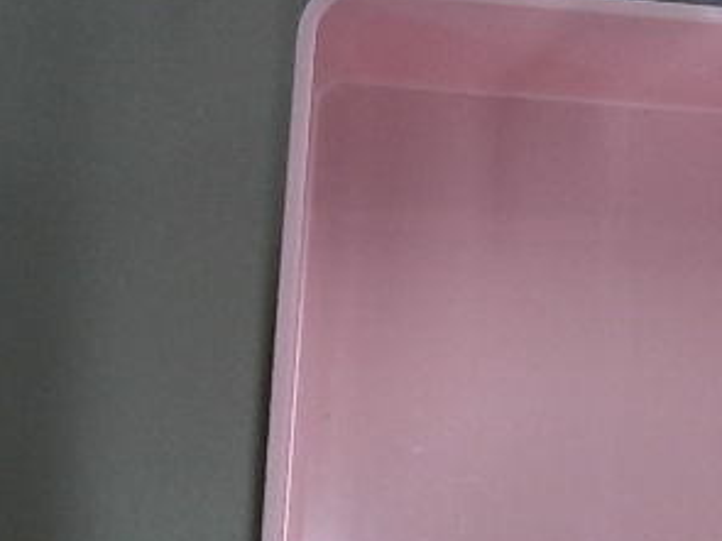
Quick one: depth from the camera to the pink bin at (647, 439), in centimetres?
37.2 centimetres.
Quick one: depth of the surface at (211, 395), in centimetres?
35.8 centimetres.
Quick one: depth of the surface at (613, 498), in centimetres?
37.1 centimetres.
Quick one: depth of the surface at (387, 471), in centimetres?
36.2 centimetres.
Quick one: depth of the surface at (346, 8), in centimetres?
26.6 centimetres.
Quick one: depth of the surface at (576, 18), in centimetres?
26.8 centimetres.
